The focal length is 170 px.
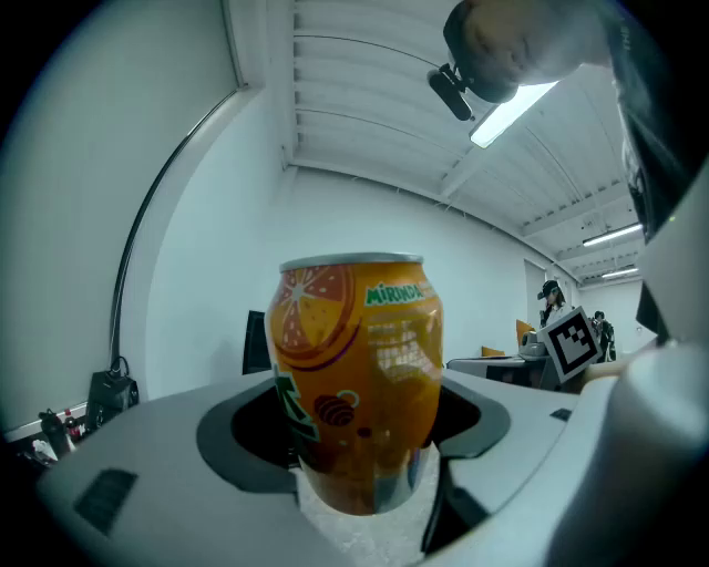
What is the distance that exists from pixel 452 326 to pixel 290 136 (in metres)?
2.876

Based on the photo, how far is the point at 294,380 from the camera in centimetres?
6.7

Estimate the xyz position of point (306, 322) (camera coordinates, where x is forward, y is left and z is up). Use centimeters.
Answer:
(6.6, 2.1, -1.6)

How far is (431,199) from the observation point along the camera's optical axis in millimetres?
2108

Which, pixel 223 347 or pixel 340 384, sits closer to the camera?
pixel 340 384

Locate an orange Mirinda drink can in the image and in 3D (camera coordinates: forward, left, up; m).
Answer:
(360, 377), at (0.062, -0.002, -0.037)

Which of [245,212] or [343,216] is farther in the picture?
[343,216]

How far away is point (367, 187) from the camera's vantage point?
1.943 meters

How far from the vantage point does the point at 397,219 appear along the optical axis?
1951 millimetres

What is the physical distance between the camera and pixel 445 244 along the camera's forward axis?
2.038 metres

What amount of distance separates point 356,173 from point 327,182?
36.8cm

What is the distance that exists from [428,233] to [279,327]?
2.269 meters

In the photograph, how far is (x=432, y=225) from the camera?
2.044m

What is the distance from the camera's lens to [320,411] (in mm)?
64

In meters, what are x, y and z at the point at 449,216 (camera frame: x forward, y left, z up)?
(2.125, -1.335, 0.968)

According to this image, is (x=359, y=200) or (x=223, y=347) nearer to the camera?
(x=223, y=347)

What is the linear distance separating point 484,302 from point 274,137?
3236 mm

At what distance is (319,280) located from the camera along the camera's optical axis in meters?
0.068
